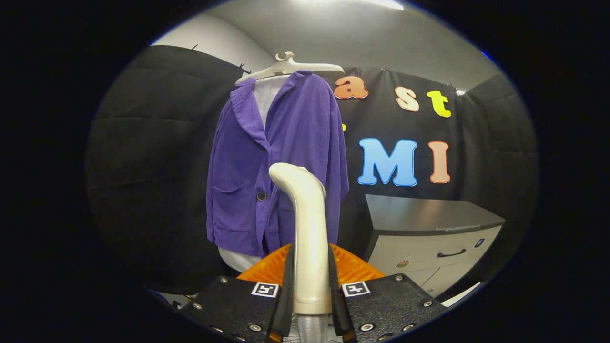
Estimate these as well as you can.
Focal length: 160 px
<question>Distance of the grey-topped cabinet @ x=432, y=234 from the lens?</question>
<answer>About 250 mm.</answer>
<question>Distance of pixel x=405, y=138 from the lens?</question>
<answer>About 774 mm.</answer>
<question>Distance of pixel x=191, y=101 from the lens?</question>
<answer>About 640 mm.</answer>
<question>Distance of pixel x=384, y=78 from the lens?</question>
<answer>About 816 mm.</answer>
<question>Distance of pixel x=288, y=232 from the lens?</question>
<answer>About 334 mm.</answer>
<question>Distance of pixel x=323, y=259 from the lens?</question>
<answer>About 106 mm.</answer>
